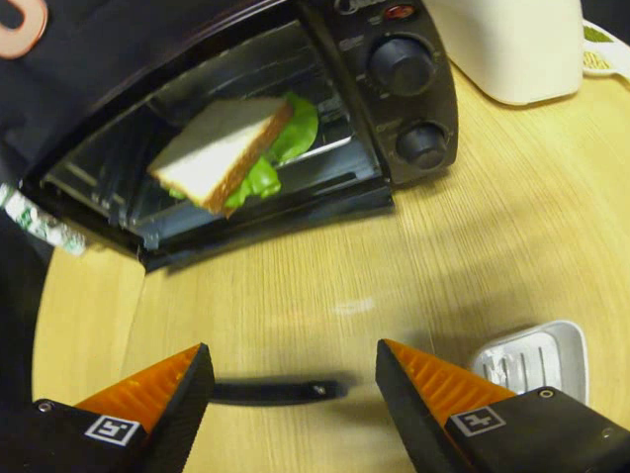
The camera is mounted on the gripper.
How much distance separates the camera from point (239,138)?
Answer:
0.21 m
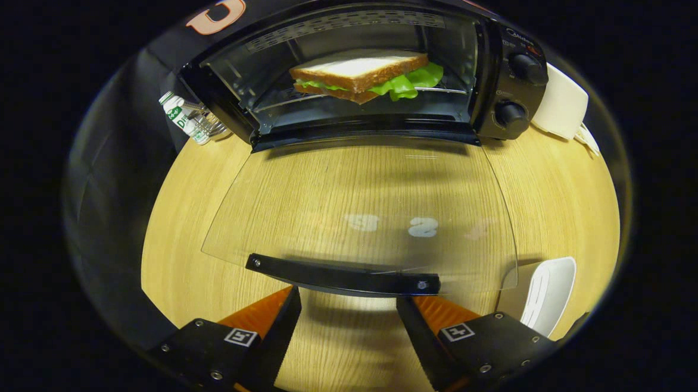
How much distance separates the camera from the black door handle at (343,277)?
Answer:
0.11 m
